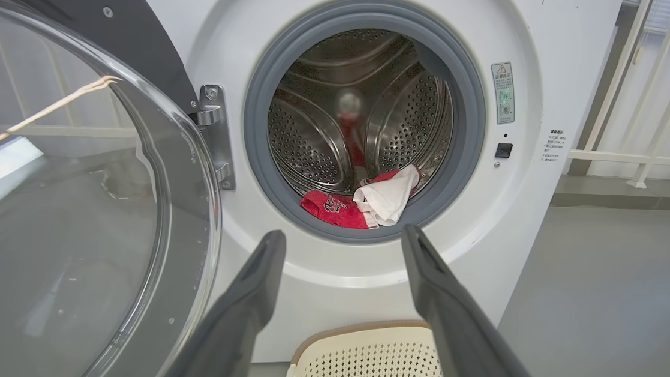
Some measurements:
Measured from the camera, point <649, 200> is 117cm away.
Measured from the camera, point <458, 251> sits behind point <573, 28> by 14cm.
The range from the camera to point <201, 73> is 34cm.
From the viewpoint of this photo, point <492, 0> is 31cm away.
